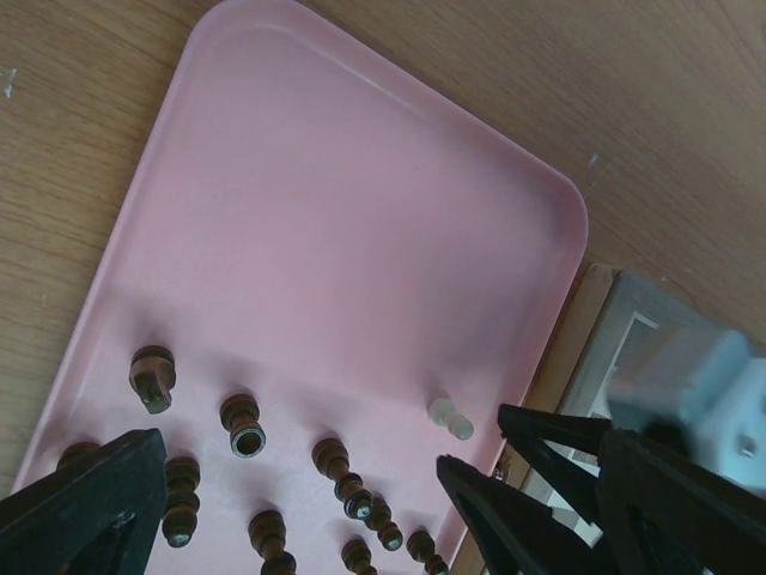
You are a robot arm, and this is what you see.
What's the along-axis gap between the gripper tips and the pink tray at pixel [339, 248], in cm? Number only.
13
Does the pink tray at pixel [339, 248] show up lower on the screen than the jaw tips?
no
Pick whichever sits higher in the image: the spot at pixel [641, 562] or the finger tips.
the finger tips
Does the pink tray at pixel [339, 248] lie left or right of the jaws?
left
